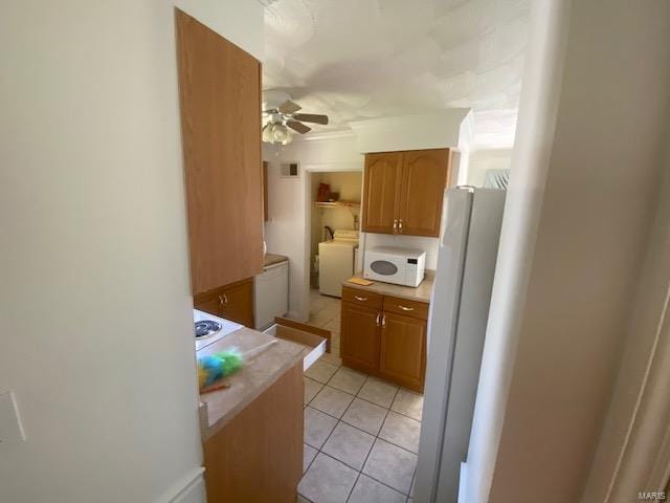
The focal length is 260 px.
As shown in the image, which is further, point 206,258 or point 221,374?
point 221,374

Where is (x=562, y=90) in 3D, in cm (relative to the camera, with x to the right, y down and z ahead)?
(31, -22, 36)

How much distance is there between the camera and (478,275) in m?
1.08

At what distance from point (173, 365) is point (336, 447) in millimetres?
1562

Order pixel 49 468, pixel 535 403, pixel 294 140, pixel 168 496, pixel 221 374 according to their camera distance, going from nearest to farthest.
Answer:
pixel 535 403 → pixel 49 468 → pixel 168 496 → pixel 221 374 → pixel 294 140

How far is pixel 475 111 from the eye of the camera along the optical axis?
218cm

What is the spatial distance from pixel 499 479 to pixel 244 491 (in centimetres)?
105

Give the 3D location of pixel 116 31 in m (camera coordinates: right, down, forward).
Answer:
(-0.46, -0.46, 0.55)

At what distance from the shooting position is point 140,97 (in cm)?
60

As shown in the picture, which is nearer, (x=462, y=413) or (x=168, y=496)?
(x=168, y=496)

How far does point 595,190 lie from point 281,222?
134 inches

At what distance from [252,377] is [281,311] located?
2.45 meters

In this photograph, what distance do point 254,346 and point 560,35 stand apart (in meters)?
1.48

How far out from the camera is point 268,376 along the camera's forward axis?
1123 millimetres

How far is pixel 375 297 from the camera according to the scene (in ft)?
7.78

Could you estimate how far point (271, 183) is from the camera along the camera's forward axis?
3.53m

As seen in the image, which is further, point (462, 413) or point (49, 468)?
point (462, 413)

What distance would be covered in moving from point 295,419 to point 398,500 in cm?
84

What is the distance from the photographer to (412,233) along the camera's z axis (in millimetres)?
2465

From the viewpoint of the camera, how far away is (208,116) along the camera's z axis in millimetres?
757

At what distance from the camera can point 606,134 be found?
1.11 ft

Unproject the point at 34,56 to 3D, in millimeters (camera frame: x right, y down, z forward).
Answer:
(-518, -336, 445)

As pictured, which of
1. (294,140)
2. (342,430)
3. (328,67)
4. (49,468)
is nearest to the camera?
(49,468)
